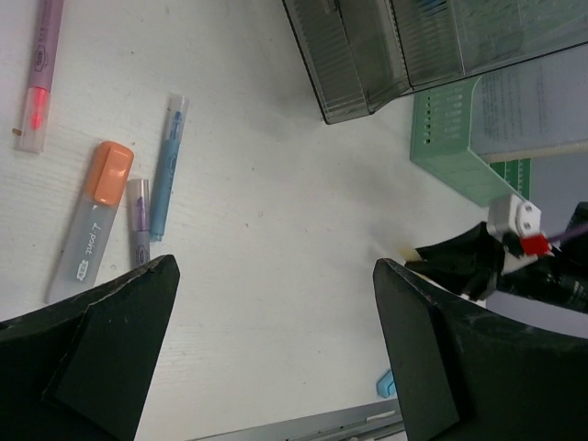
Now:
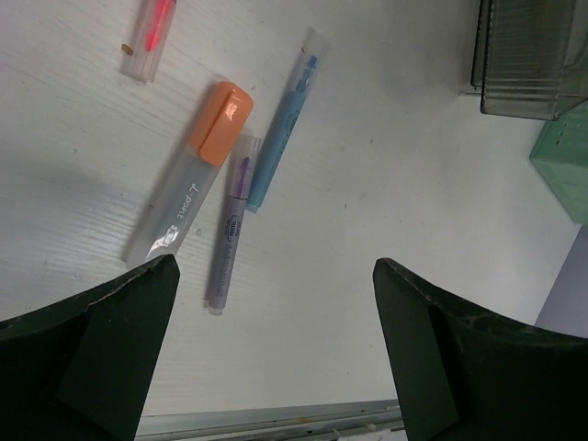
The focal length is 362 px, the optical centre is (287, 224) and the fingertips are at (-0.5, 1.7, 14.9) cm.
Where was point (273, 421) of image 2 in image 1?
out of view
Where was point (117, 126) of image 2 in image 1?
[19, 190]
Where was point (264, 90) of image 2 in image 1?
[143, 144]
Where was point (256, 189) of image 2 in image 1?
[156, 221]
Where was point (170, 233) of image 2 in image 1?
[82, 267]
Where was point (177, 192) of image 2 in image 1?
[82, 233]
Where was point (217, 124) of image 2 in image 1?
[104, 172]
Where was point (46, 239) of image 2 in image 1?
out of view
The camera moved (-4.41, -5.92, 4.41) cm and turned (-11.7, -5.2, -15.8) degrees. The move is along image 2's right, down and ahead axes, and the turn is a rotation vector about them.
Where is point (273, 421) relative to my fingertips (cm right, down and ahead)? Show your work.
Match in image 1: out of view, so can't triangulate
Depth by eye ≈ 34.2 cm
Right of the camera ≈ -1.3 cm
Down from the camera ≈ 18.8 cm
Offset = (right, down, depth) - fingertips = (-1.3, 18.8, 34.2) - (-0.5, 1.7, 14.9) = (-0.8, 17.1, 19.3) cm
Is that point where the fingertips would close? no
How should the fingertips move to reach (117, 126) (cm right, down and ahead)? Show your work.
Match in image 1: (19, 190)
Lens distortion: small
Without the rotation = (19, 190) rotated by (11.7, 5.2, 15.8) degrees = (81, 49)
Shift in y = 49 - 126 = -77 px
Pixels from centre = 49 - 224 = -175 px
Depth = (focal length · move down - pixels from centre · move ahead) / shift = (362 · (-5.92) - (-175) · 4.41) / (-77) = (-2143.04 - (-771.75)) / (-77) = -1371.29 / (-77) = 17.8 cm
Right of the camera = (x - centre x) · depth / focal length = (117 - 287) · 17.8 / 362 = -8.4 cm
Down from the camera = (y - centre y) · depth / focal length = (126 - 224) · 17.8 / 362 = -4.8 cm
Offset = (right, down, depth) - fingertips = (-8.4, -4.8, 17.8) - (-0.5, 1.7, 14.9) = (-7.9, -6.5, 2.9) cm
Is that point where the fingertips would close? no
